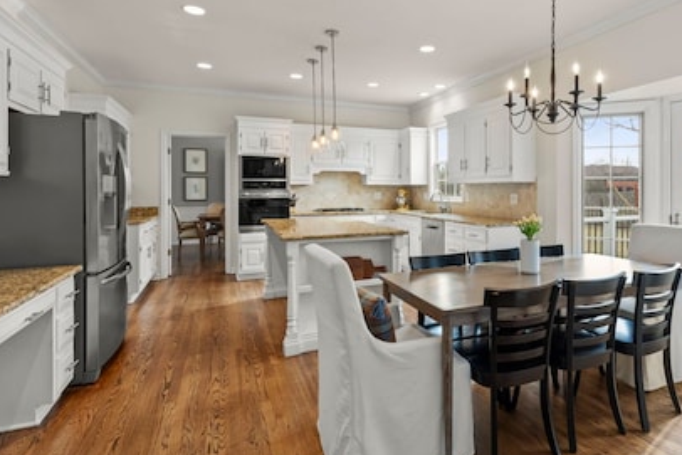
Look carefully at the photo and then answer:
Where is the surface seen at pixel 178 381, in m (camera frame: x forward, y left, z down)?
(3.26, 1.05, 1.02)

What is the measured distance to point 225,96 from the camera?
6.64m

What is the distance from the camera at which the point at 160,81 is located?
616cm

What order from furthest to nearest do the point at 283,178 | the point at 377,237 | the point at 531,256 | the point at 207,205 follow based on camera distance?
1. the point at 207,205
2. the point at 283,178
3. the point at 377,237
4. the point at 531,256

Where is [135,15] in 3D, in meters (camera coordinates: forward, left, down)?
(3.85, 1.69, -1.80)

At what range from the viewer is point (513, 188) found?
4994 millimetres

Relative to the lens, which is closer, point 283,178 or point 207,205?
point 283,178

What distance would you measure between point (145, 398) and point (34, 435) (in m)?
0.53

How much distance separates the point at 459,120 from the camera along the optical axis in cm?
538

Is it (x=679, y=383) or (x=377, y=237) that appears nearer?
(x=679, y=383)

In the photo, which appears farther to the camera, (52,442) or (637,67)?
(637,67)

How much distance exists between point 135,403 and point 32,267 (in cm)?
103

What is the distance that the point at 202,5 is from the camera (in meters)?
3.56

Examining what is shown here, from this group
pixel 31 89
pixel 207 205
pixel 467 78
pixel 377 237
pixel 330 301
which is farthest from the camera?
pixel 207 205

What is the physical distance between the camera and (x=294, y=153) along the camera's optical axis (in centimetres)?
679

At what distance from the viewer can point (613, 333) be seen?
2.18 m

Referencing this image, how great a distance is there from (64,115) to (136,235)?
104 inches

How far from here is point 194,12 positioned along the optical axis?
371 cm

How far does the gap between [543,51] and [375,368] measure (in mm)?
3865

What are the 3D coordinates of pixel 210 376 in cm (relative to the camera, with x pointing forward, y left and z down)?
(331, 86, 102)

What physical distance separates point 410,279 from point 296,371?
125 cm

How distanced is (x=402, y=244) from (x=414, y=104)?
417 centimetres

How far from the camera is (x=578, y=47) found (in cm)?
377
